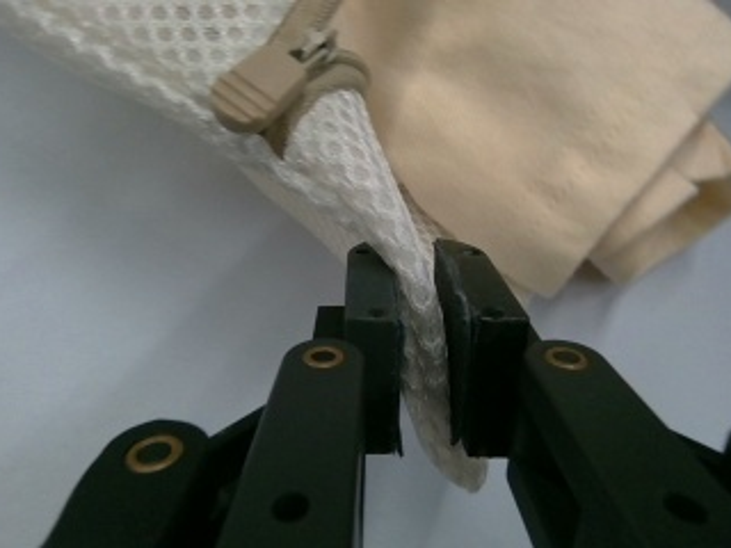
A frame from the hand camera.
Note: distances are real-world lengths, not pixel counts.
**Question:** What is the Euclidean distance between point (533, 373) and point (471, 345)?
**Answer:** Estimated: 1.1 centimetres.

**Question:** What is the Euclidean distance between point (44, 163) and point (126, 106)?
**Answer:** Estimated: 2.8 centimetres.

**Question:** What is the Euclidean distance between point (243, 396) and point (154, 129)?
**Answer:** Estimated: 8.3 centimetres.

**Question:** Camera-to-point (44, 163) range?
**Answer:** 13.4 centimetres.

